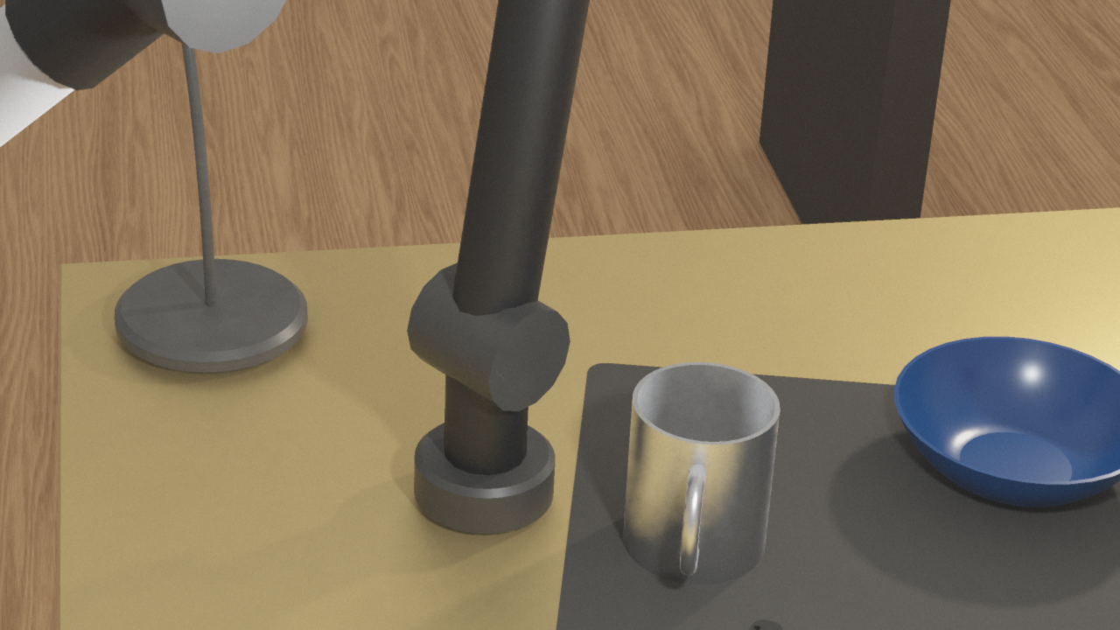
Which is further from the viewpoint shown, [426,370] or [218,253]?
[218,253]

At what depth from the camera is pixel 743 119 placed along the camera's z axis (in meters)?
3.508

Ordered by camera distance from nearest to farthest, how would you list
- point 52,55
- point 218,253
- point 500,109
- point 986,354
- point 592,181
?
point 52,55
point 500,109
point 986,354
point 218,253
point 592,181

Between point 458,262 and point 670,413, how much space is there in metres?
0.167

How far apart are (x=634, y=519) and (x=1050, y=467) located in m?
0.296

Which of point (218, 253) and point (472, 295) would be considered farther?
point (218, 253)

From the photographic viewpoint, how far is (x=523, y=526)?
1450mm

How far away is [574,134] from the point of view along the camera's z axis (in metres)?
3.444

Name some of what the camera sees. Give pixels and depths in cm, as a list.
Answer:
- mug [700,485]: 135.2 cm

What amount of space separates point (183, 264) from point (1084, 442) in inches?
25.18

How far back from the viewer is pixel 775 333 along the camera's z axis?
5.450ft

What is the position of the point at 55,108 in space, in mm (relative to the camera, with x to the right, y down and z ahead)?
(-742, -304, 3447)

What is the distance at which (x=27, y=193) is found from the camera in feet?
10.584

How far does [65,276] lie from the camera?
168.8 centimetres

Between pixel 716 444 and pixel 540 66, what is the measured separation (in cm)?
24.1

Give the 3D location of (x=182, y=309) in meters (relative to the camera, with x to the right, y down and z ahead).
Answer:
(-0.261, -0.004, 1.622)

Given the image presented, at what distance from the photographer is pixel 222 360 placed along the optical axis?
5.178ft

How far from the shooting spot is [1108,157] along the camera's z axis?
3.451 metres
